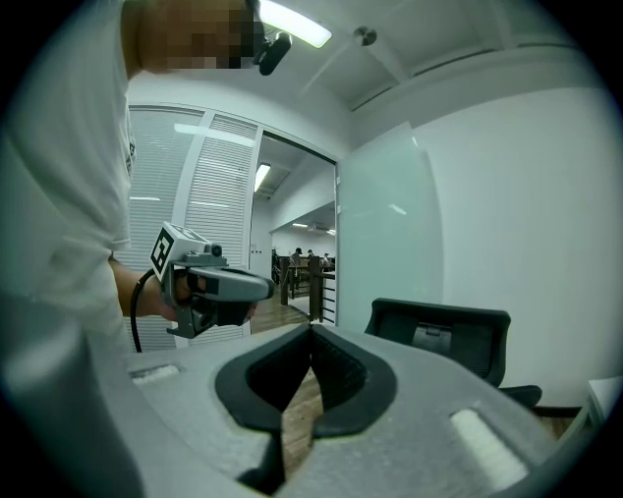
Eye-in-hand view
Which of the two, the surface at (358, 312) or the headrest at (439, 337), is further from the camera? -> the surface at (358, 312)
The surface at (210, 285): less than 37 centimetres from camera? Answer yes or no. -> yes
Tell me the distance from the viewpoint to the surface at (250, 288). -> about 16 centimetres
In this picture, how far from the camera is the surface at (383, 176)? -> about 126 centimetres
